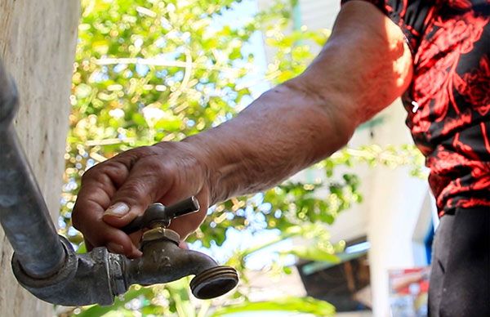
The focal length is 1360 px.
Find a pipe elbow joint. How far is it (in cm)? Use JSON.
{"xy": [76, 279], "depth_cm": 91.0}
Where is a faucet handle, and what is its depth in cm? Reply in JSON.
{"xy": [162, 215], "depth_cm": 96.2}
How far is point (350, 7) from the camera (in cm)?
142.7
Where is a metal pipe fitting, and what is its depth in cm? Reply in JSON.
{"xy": [178, 265], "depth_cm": 94.1}
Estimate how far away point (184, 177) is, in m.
1.108
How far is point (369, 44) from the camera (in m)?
1.386
